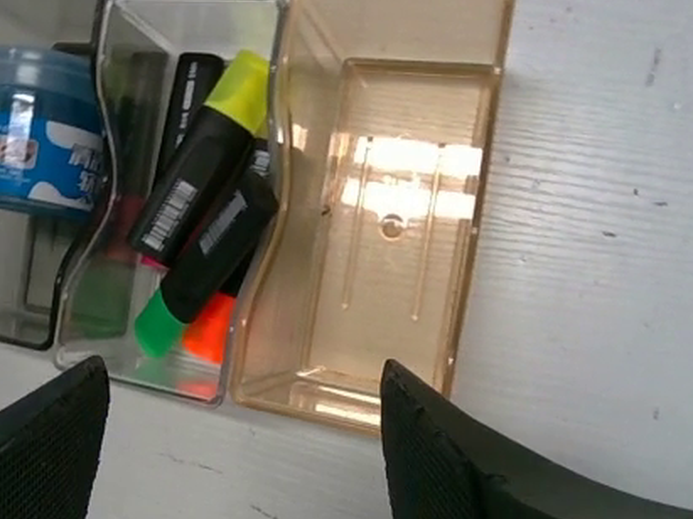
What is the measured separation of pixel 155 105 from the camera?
1.037ft

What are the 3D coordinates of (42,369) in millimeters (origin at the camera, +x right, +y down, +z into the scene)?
(-165, 60, 339)

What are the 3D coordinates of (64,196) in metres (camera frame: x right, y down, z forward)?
(-0.126, -0.029, 0.285)

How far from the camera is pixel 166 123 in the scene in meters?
0.316

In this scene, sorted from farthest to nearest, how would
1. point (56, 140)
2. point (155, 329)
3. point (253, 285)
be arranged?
point (155, 329)
point (56, 140)
point (253, 285)

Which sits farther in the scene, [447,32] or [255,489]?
[255,489]

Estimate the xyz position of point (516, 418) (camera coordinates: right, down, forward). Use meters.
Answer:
(0.071, 0.068, 0.285)

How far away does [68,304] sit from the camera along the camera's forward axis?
268 mm

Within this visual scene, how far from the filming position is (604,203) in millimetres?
284

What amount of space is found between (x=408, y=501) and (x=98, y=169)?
0.238m

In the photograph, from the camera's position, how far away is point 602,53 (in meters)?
0.289

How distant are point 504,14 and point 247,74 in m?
0.120

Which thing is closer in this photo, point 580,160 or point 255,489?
point 580,160

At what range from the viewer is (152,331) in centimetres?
30.4

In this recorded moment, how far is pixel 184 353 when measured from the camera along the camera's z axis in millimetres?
319

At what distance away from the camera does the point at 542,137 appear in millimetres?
292

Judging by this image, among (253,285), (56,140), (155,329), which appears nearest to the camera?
(253,285)

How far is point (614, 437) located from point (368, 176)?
15.1cm

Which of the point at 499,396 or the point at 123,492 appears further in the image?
the point at 123,492

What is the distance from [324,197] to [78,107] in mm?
118

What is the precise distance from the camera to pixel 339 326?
0.304 meters

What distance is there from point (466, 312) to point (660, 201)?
8.7 centimetres

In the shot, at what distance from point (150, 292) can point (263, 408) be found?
4.37 inches
